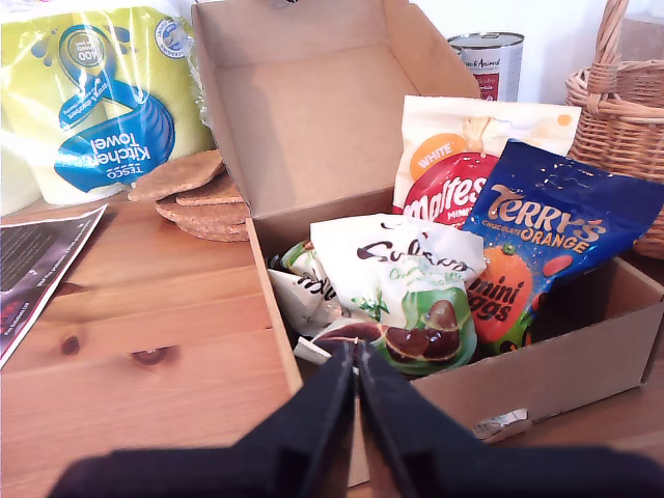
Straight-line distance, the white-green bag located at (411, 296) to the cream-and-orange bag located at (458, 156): 147 millimeters.
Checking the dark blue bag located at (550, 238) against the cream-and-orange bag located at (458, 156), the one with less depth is the dark blue bag.
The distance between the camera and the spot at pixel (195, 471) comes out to 55 millimeters.
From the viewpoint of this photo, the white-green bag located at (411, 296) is 267 millimeters away.
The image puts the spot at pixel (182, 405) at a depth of 302 millimeters.
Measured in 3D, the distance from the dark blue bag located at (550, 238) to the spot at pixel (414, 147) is 134 millimeters.
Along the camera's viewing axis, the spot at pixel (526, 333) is 274 millimeters out.
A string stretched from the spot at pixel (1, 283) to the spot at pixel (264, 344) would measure 290 millimeters.
